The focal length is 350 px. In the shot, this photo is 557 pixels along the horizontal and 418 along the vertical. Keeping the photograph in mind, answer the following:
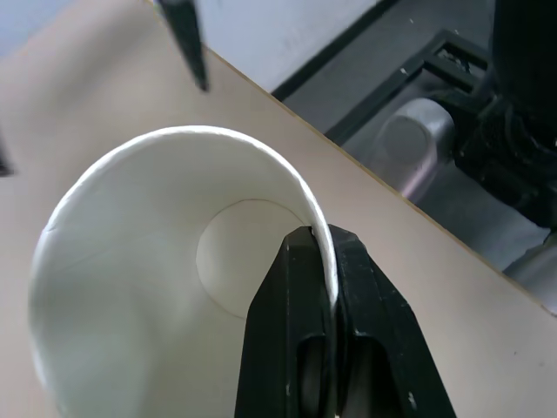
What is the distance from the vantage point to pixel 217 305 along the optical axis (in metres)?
0.14

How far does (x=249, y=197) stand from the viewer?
5.25 inches

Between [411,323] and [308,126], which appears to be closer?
[411,323]

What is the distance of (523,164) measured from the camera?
350 millimetres

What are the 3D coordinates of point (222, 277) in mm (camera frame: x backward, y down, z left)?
(-146, 28, 24)

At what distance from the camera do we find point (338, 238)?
75mm

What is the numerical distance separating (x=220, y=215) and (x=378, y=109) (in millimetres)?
982

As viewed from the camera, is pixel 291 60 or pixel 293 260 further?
pixel 291 60

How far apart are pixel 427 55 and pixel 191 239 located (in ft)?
3.55

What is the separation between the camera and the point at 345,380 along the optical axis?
6.2 cm

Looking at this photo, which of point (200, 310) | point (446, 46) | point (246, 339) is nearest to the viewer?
point (246, 339)

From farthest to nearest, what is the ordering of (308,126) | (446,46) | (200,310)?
(446,46) > (308,126) > (200,310)

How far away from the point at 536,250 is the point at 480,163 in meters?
0.12

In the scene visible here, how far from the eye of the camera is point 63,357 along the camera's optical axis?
7.9 centimetres

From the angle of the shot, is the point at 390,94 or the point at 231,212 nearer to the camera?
the point at 231,212

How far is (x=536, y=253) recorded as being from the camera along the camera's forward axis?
37.8 centimetres

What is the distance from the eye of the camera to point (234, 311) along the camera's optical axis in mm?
144

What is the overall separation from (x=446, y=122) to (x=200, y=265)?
347mm

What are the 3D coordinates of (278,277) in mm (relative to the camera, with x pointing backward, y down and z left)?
(-67, 13, 0)

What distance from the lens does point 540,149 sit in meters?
0.33

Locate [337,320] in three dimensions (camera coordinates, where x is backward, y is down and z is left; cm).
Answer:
(-6.3, 2.0, -1.1)

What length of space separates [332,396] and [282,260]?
0.03m

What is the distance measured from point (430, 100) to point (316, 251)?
386mm
